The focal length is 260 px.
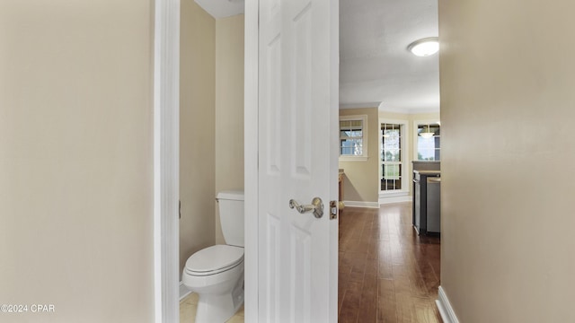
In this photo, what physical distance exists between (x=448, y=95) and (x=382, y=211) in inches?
169

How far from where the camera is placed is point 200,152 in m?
2.19

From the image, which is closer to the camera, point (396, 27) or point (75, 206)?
point (75, 206)

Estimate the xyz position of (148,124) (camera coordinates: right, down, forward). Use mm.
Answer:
(-409, -110, 755)

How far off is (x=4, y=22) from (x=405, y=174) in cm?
726

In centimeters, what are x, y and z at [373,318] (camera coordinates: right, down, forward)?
(60, 110, 180)

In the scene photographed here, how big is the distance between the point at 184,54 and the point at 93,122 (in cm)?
165

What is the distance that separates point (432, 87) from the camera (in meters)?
4.76

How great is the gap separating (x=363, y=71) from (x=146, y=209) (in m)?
3.85

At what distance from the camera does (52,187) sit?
538 millimetres

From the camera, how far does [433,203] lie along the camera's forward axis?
3.55 metres

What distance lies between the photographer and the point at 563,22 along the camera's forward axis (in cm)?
66

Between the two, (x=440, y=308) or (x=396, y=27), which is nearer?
(x=440, y=308)

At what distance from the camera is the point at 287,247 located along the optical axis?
3.59ft

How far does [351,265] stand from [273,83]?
2.23 metres

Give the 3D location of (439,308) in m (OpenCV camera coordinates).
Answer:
(1.11, 1.07, 1.86)

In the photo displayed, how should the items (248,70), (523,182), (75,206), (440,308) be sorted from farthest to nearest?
(440,308)
(248,70)
(523,182)
(75,206)

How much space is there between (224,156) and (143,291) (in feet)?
5.40

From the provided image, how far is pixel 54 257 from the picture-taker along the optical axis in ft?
1.80

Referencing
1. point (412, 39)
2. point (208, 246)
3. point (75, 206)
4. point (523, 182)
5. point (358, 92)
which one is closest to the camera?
point (75, 206)

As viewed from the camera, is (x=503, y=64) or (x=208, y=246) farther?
(x=208, y=246)

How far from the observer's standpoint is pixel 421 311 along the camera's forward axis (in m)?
1.86

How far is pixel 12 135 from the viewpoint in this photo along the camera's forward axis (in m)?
0.48
